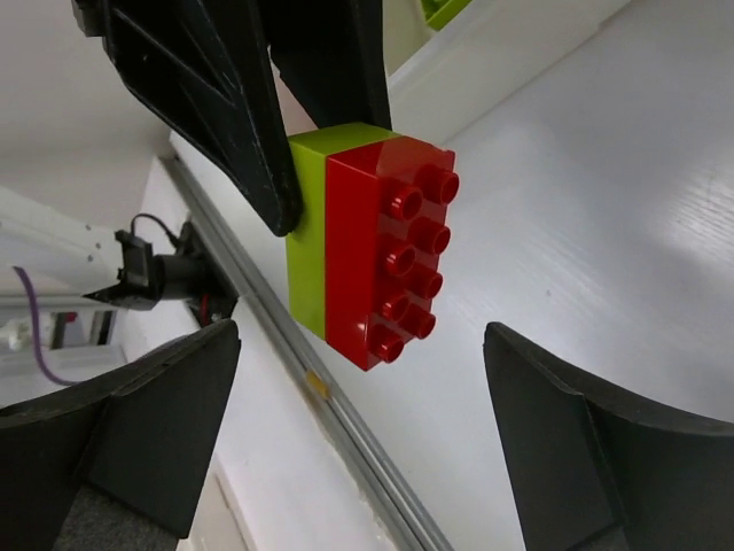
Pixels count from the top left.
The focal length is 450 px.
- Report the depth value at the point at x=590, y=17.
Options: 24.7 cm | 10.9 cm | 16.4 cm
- 24.7 cm
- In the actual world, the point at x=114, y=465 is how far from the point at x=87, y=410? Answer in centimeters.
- 1.3 cm.
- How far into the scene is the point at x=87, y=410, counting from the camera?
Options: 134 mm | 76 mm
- 76 mm
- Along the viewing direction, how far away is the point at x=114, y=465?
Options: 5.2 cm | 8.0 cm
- 8.0 cm
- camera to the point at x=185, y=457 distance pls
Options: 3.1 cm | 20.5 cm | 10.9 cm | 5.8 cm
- 10.9 cm
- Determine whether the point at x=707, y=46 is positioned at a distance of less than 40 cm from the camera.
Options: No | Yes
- Yes
